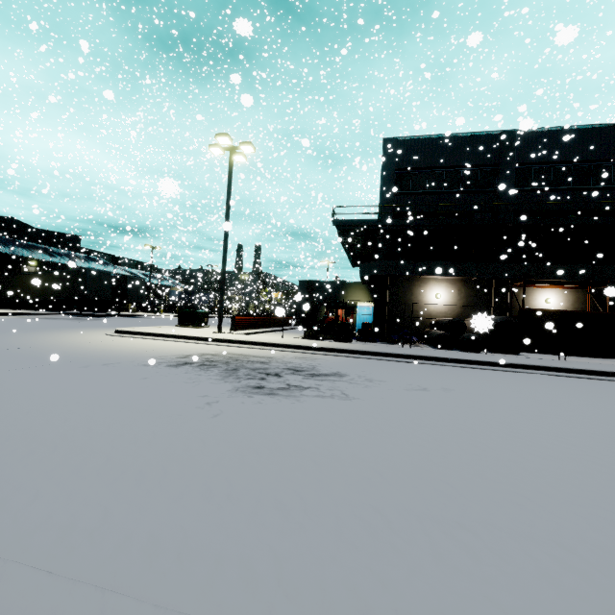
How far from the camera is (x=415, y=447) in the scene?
372cm

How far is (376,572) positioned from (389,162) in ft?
82.9

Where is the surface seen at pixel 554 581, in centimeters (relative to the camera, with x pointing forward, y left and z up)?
(185, -149, -165)

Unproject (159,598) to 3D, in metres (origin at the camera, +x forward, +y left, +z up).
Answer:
(1.60, 0.77, -1.51)

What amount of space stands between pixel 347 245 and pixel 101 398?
23563 mm

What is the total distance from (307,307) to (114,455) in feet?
9.13

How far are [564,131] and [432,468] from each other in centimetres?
2747

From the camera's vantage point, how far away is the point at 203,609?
1551 mm

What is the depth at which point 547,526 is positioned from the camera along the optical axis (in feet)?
7.80

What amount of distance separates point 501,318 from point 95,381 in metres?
17.5

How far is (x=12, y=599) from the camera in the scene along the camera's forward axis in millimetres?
1467

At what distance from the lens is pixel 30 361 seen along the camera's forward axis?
732 cm

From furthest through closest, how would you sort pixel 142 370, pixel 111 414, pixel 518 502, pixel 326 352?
pixel 326 352, pixel 142 370, pixel 111 414, pixel 518 502

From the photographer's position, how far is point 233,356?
1024 cm

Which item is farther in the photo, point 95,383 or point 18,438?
point 95,383

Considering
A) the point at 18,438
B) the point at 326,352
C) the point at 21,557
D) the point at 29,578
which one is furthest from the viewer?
the point at 326,352

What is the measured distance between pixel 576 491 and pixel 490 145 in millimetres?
25279

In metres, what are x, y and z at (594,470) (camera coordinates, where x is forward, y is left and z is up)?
(3.38, -3.15, -1.79)

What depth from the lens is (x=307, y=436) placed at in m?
3.84

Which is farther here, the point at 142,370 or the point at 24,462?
the point at 142,370

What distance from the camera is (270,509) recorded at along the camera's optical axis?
2361 mm

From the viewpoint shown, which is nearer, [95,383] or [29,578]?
[29,578]

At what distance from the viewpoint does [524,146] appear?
21.3 meters
